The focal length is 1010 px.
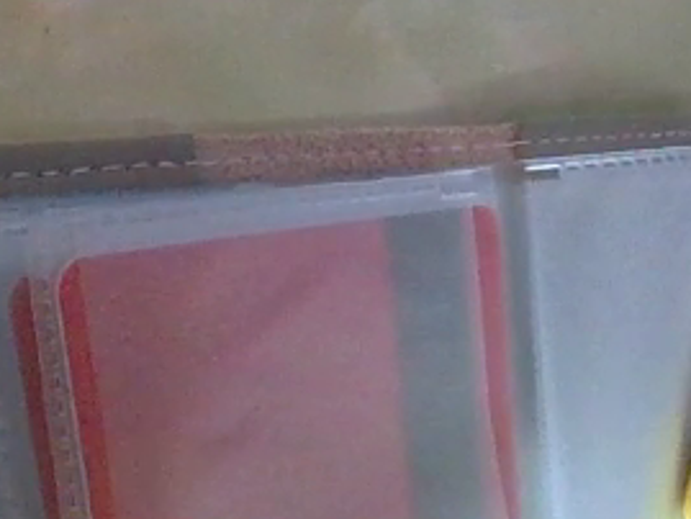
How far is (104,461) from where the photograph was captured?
0.306 ft

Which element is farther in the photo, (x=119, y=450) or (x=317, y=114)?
(x=317, y=114)

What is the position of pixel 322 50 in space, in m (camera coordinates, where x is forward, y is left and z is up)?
(0.120, 0.003, 0.024)

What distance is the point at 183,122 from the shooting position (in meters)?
0.109

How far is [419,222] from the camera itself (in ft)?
0.387

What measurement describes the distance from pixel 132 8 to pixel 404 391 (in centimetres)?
5.0

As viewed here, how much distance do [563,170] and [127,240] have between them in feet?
0.206

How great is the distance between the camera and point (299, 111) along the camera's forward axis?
11.8 centimetres

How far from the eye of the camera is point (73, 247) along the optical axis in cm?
9.5

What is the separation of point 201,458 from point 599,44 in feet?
0.279

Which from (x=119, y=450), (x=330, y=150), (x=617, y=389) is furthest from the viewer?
(x=617, y=389)

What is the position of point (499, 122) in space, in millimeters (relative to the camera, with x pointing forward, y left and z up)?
(135, -20, 18)

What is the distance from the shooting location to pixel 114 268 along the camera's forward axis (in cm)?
9.6

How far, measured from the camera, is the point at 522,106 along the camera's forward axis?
137mm

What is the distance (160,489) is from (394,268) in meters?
0.037

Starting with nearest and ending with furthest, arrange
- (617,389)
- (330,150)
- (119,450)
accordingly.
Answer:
(119,450) < (330,150) < (617,389)

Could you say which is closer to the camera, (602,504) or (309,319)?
(309,319)

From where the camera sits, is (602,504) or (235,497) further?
(602,504)

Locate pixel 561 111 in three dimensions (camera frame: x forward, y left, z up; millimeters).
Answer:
(141, -30, 20)

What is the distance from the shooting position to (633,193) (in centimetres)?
14.4

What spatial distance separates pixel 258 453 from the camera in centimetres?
10.2

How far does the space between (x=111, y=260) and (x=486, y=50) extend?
0.062m

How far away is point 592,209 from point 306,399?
53 millimetres
